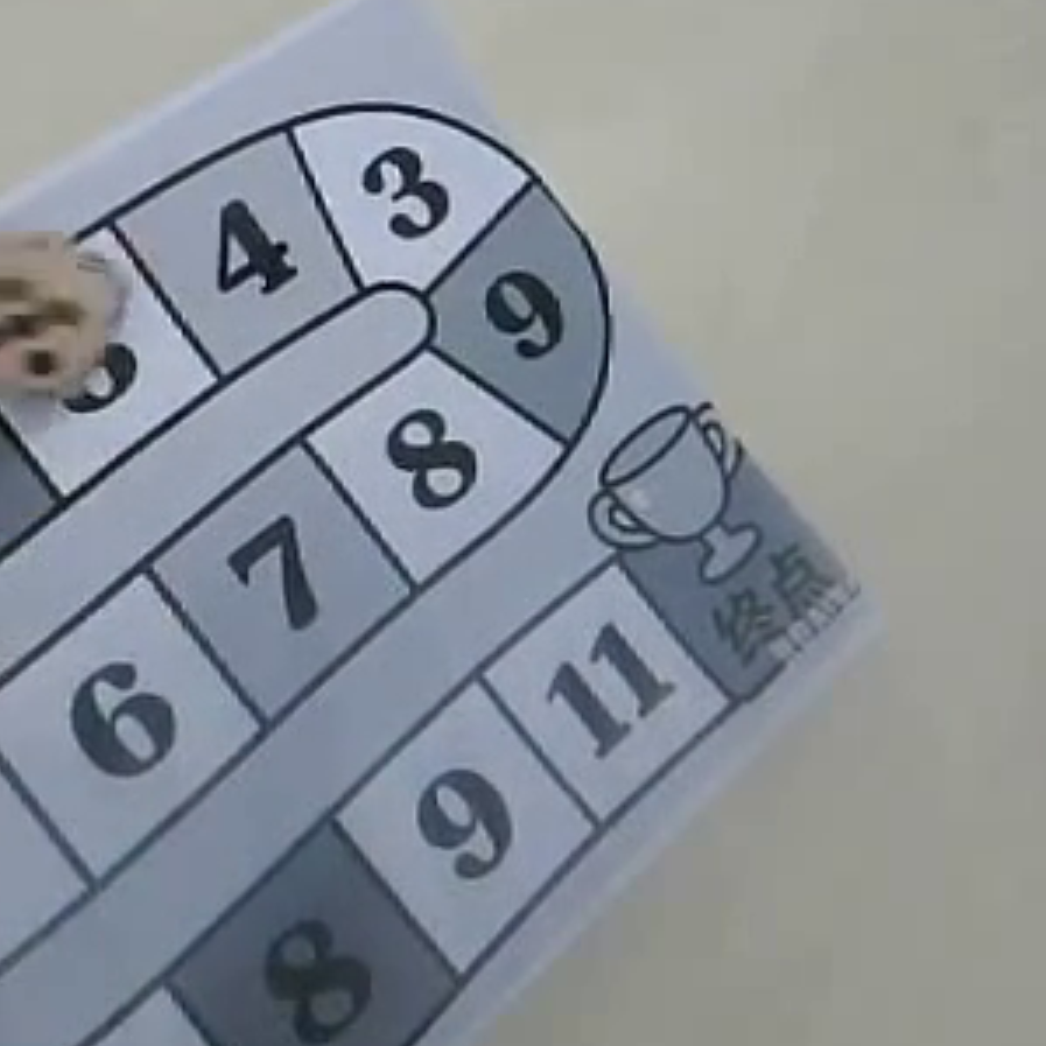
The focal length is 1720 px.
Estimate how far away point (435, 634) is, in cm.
39.5
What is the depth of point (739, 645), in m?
0.420
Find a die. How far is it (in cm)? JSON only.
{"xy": [29, 327], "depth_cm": 37.5}
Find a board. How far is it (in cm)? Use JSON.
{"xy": [362, 624], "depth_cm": 38.9}
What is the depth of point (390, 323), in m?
0.412
